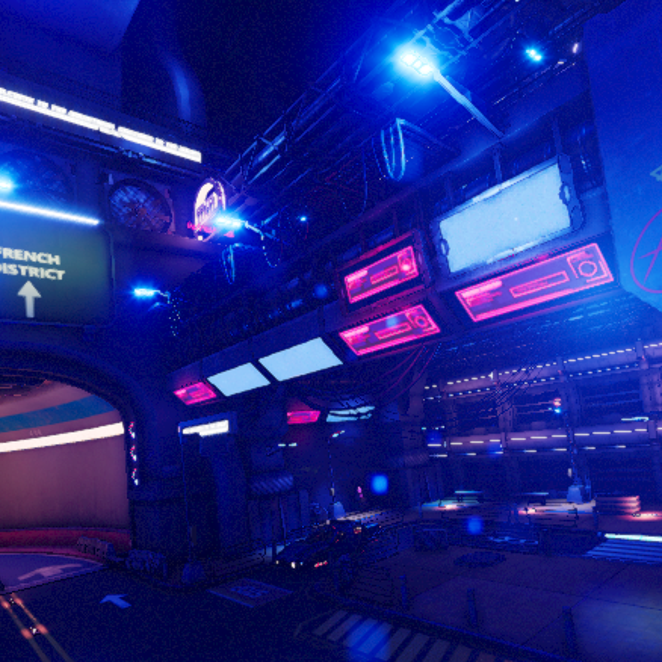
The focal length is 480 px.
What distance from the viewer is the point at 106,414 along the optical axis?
113 feet

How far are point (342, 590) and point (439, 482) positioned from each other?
67.9ft

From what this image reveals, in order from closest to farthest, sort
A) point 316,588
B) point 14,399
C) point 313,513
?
1. point 316,588
2. point 313,513
3. point 14,399

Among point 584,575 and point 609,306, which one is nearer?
point 584,575

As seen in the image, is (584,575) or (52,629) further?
(52,629)

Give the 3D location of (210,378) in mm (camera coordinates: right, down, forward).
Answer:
(-5735, 2486, 24412)

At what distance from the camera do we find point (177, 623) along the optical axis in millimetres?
16884

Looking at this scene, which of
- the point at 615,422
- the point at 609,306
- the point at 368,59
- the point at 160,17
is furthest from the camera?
the point at 160,17

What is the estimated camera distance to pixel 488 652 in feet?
36.9

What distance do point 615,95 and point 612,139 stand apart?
824 millimetres

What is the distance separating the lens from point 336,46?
49370 millimetres

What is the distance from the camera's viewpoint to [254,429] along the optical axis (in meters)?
28.7

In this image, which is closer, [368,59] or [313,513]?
[368,59]

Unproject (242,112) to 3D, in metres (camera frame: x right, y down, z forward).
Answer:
(-8.43, -21.49, 53.34)

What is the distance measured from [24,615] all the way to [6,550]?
21656 mm

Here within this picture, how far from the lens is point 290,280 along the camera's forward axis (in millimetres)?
19554

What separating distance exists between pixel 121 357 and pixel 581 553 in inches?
975

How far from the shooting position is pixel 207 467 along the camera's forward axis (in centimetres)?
2828

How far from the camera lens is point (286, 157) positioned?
29.5 meters

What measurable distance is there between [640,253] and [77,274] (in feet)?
84.9

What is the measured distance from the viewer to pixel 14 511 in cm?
4144

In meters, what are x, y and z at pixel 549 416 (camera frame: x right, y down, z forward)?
(15.02, 5.88, 31.16)

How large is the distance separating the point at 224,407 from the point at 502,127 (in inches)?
929
